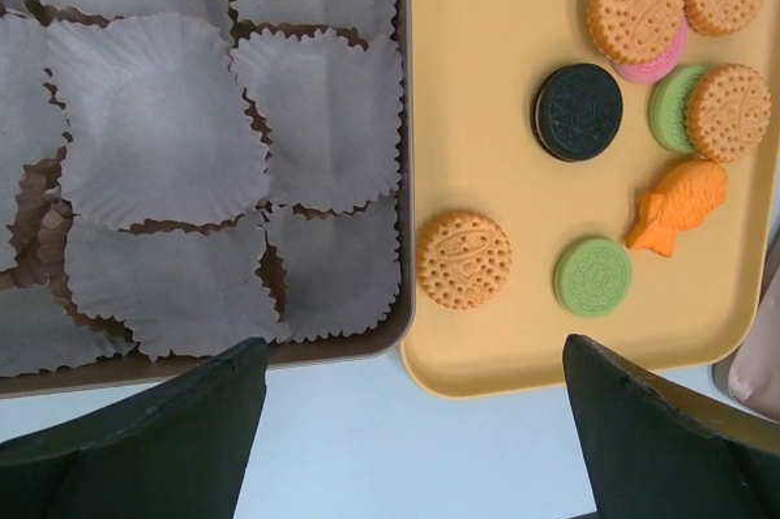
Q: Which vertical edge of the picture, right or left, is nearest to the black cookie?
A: right
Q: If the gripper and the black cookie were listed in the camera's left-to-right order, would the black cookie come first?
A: no
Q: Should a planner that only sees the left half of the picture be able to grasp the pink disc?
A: no
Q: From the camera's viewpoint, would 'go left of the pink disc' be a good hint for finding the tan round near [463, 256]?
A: yes
